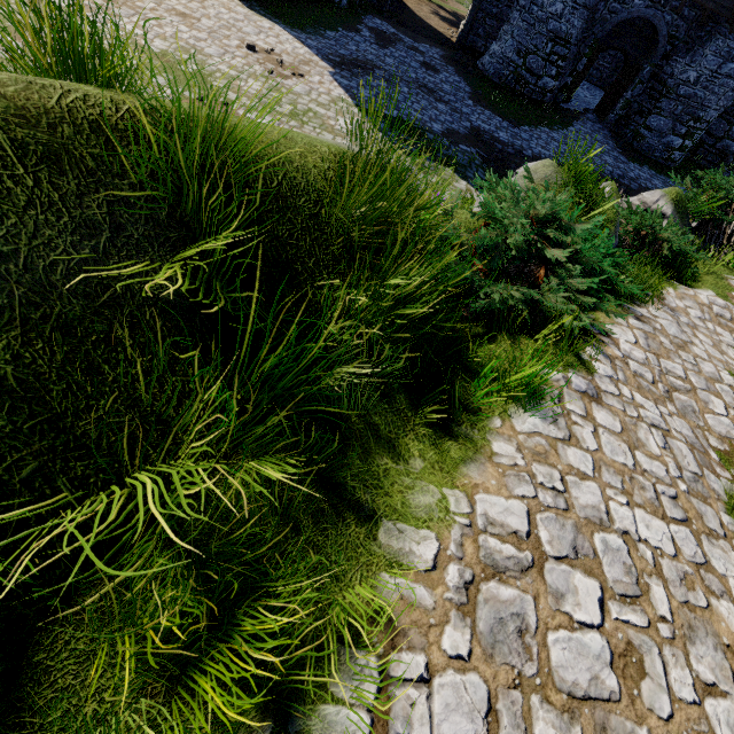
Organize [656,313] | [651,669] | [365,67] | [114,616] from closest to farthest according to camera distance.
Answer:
[114,616]
[651,669]
[656,313]
[365,67]

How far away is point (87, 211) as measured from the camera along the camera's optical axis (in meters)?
1.92

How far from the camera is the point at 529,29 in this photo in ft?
57.4

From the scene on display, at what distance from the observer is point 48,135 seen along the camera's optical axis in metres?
1.88

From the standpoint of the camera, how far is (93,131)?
200cm

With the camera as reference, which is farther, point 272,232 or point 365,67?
point 365,67

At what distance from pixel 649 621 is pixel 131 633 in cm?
291

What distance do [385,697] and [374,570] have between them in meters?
0.54

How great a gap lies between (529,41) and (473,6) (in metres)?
5.20

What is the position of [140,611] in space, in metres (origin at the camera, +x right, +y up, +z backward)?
(-1.01, -1.09, -1.64)

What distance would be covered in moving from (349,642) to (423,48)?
80.9 feet

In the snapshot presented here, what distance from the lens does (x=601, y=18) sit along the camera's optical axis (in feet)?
56.9

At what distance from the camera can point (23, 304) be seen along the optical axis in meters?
1.65

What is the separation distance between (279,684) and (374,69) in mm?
18390

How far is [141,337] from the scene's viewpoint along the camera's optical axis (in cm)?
198

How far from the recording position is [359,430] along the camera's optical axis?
2.65 m

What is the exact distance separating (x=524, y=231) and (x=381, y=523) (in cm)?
348

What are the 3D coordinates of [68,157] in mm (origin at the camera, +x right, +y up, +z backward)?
(-1557, 1091, -1913)

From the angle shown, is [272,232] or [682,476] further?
[682,476]

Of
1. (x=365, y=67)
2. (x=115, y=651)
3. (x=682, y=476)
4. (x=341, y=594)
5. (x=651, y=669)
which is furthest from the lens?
(x=365, y=67)

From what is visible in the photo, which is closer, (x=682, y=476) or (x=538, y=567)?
(x=538, y=567)

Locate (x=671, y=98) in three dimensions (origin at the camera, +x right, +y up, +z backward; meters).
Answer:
(15.22, 13.44, -18.34)

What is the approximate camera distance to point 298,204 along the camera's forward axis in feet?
9.43
